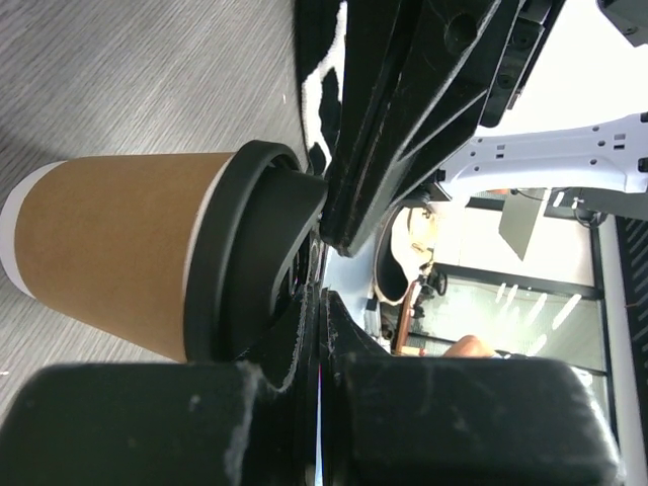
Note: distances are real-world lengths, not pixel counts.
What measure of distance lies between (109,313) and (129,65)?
0.12 m

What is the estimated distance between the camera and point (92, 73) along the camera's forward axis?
0.17 m

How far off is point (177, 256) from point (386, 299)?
0.89m

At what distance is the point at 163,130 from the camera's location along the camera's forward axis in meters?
0.21

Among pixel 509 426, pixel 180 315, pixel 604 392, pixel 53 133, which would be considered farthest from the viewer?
pixel 604 392

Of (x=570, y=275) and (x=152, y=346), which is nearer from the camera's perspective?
(x=152, y=346)

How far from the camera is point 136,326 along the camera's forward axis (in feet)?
0.40

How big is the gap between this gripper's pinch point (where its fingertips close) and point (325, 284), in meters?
0.43

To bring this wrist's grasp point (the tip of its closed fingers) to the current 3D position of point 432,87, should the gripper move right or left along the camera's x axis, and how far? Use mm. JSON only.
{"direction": "right", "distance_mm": 35}

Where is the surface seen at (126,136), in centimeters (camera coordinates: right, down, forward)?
(-9.6, -5.2, 19.0)

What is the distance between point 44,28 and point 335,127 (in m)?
0.32

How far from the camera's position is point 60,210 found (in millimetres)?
128

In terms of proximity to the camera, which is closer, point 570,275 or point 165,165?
point 165,165

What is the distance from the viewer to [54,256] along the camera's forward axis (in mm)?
128

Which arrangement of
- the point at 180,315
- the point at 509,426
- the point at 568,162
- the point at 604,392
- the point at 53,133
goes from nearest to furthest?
1. the point at 509,426
2. the point at 180,315
3. the point at 53,133
4. the point at 568,162
5. the point at 604,392

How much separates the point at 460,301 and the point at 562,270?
117.0 centimetres

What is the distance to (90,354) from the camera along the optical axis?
0.19m

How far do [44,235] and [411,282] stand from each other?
0.91m

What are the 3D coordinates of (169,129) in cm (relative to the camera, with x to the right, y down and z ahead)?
(-8.6, -6.4, 21.9)

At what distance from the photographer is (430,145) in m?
0.16

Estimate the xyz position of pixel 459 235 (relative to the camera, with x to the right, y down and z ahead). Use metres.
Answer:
(1.532, -0.112, 4.538)

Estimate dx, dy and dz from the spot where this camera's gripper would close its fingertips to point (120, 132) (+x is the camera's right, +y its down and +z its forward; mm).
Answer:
(-93, -72, 38)

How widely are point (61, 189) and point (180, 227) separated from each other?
0.06 meters

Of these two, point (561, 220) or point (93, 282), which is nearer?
point (93, 282)

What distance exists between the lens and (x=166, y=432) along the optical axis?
0.03 m

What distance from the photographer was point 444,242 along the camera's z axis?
14.876 ft

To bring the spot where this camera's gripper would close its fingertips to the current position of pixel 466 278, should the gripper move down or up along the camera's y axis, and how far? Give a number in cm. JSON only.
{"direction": "down", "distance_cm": 35.8}
